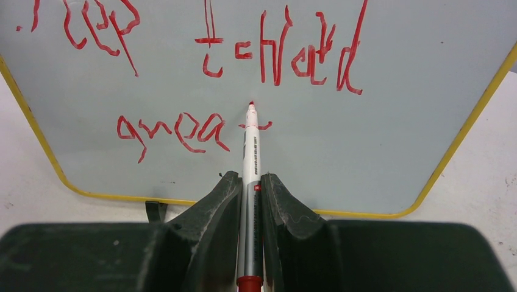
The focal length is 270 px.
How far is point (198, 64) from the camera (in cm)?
18.4
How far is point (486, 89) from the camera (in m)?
0.18
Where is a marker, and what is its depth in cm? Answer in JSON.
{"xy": [250, 267], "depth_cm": 9.7}
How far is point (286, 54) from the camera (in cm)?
17.6
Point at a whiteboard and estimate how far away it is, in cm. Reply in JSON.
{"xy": [121, 67], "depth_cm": 18.8}
